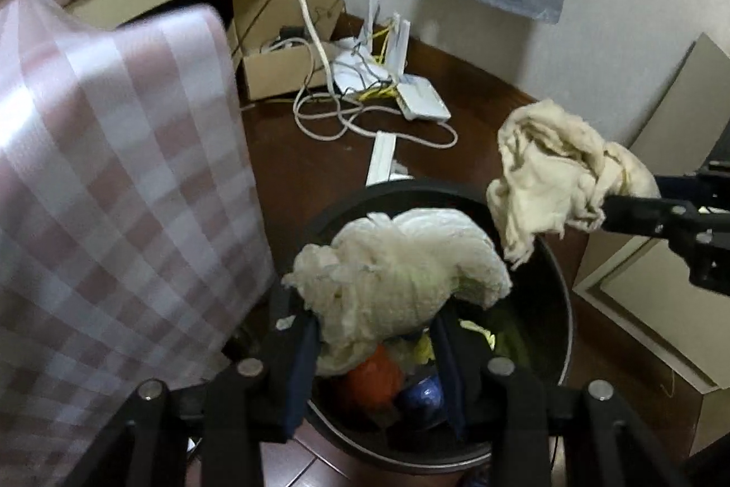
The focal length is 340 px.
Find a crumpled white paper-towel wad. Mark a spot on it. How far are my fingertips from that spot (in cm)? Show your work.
Where the fingertips would meet: pixel (374, 306), depth ≈ 13.1 cm
Crumpled white paper-towel wad: pixel (401, 272), depth ≈ 10.1 cm
Ahead = object depth − fingertip depth = 10.1 − 13.1 = -3.0 cm
Right of the fingertips ≈ 0.8 cm
Down from the fingertips ≈ -1.8 cm
Total distance = √(ahead² + right² + down²) = √((-3.0)² + 0.8² + (-1.8)²) = 3.6 cm
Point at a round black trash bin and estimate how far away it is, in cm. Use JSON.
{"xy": [558, 283], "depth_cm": 25.7}
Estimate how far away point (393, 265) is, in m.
0.102
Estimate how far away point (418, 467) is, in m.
0.173
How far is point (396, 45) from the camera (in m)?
0.704
